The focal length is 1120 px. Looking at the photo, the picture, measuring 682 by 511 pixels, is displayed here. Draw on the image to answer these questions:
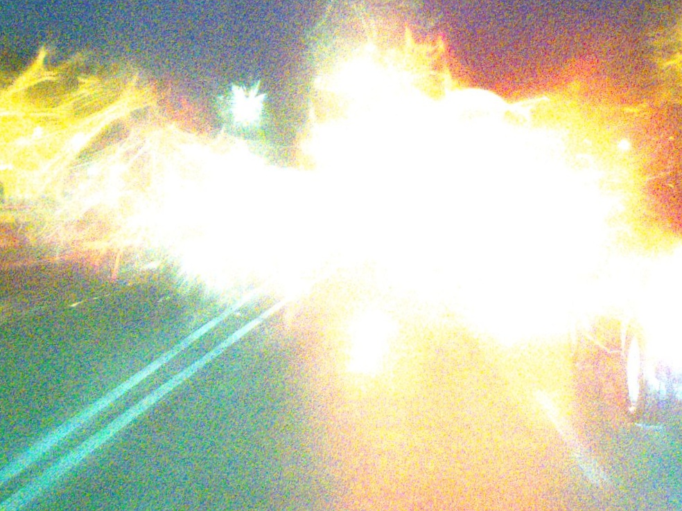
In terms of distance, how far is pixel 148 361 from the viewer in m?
10.4

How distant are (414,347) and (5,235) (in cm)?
1369

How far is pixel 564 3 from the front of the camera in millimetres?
70840

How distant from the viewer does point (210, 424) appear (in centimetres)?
771

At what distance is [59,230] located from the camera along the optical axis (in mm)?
26318

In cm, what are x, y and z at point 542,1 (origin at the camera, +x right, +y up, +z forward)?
(1298, 1565, 7089)

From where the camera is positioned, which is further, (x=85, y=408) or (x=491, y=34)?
(x=491, y=34)

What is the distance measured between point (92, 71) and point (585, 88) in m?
36.0

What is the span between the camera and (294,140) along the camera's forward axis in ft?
155

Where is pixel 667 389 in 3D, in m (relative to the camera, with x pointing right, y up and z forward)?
(2.03, -0.80, 6.89)

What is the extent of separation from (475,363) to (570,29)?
63.8 m

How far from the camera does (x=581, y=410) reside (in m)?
8.35

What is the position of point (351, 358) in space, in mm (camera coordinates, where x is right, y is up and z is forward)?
(105, -964, 11092)

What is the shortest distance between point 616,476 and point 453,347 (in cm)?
519

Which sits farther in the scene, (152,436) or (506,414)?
(506,414)

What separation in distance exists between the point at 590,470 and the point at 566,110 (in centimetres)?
6724

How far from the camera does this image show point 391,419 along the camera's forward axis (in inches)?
312

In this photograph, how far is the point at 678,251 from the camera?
6715 millimetres

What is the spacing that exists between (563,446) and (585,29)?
220 ft

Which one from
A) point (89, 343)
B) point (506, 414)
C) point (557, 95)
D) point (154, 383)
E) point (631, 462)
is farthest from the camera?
point (557, 95)

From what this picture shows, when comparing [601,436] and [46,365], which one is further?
[46,365]

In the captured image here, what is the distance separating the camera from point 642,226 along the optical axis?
680 centimetres

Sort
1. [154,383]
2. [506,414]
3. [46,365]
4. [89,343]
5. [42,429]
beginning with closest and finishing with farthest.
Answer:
[42,429]
[506,414]
[154,383]
[46,365]
[89,343]
